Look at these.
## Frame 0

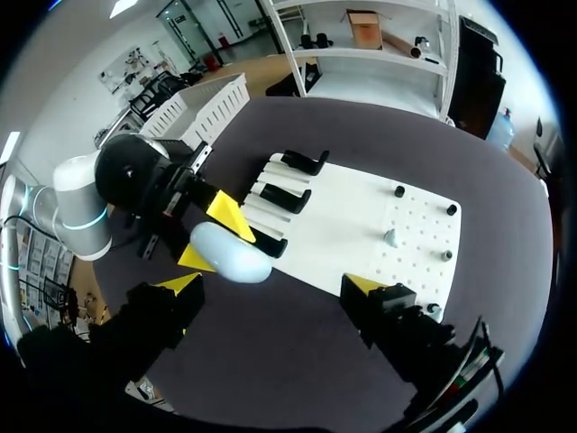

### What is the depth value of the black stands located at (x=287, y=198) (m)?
approx. 0.231 metres

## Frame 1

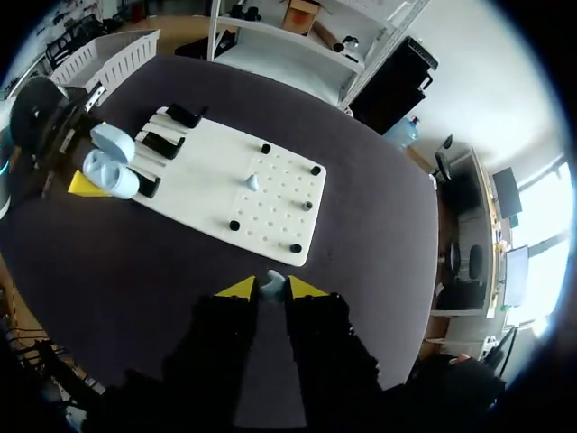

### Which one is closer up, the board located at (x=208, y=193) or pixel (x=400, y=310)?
the board located at (x=208, y=193)

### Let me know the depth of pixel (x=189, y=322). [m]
approx. 0.184 metres

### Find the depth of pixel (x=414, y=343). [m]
approx. 0.258 metres

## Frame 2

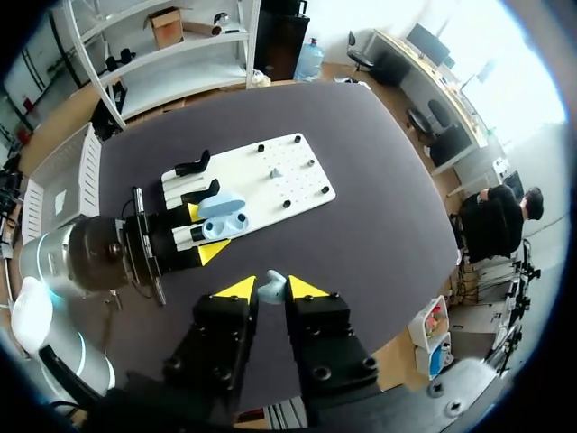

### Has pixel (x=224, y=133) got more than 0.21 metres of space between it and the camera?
yep

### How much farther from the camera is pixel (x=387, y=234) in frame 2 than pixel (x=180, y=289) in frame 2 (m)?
approx. 0.088 metres

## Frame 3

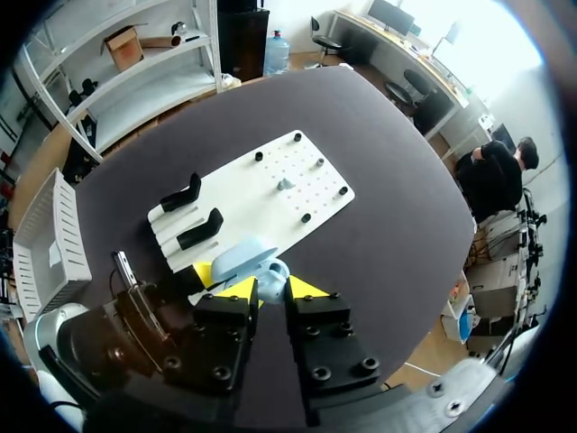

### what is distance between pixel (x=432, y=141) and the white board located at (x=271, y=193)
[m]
approx. 2.532 metres

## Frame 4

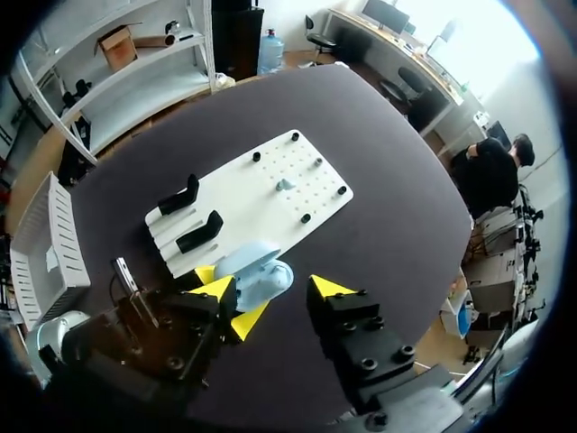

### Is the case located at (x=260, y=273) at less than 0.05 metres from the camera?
nope

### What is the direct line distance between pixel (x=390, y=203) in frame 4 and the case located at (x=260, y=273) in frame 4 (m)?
approx. 0.299 metres

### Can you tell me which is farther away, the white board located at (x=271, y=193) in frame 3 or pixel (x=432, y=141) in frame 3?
pixel (x=432, y=141) in frame 3

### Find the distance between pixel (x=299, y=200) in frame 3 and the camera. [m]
approx. 0.282 metres

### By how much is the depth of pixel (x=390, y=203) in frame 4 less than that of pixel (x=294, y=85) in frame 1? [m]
0.920 metres

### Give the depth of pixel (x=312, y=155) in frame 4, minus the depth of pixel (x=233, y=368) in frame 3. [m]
0.263 metres

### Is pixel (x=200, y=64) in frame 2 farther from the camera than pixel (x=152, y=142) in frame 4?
yep

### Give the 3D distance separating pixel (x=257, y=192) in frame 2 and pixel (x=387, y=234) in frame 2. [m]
approx. 0.279 metres

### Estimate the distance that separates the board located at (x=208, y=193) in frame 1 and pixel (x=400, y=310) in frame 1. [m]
approx. 0.388 metres

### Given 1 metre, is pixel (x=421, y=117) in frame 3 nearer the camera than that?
nope

